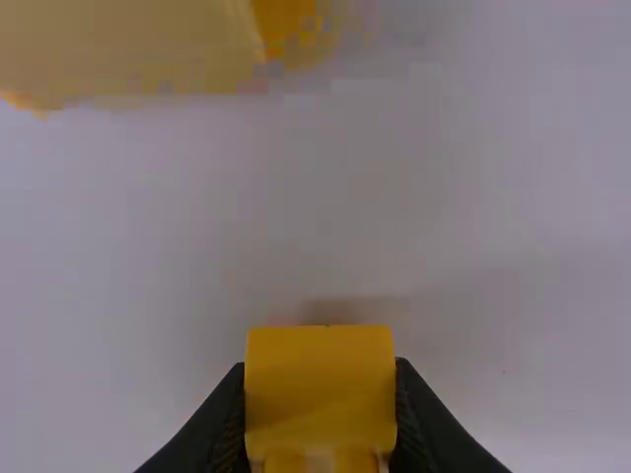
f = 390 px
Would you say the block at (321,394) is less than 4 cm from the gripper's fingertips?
Yes.
